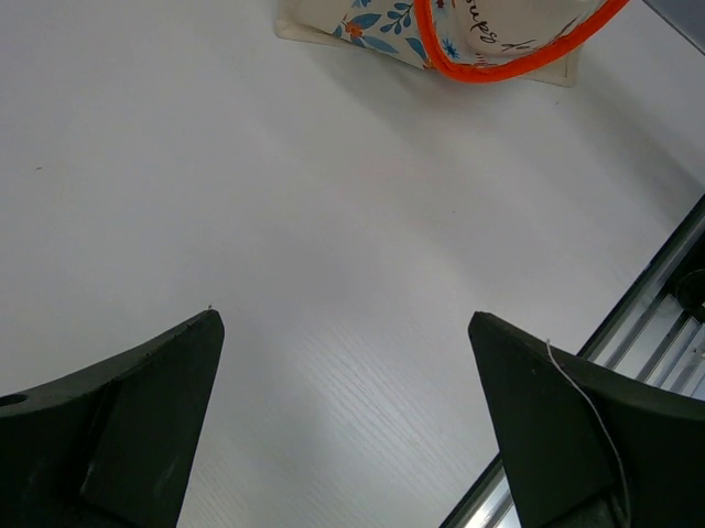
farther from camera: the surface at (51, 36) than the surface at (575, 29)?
yes
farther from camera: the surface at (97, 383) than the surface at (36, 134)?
no
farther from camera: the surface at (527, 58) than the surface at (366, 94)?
no
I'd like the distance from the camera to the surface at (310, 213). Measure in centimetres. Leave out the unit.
38.3
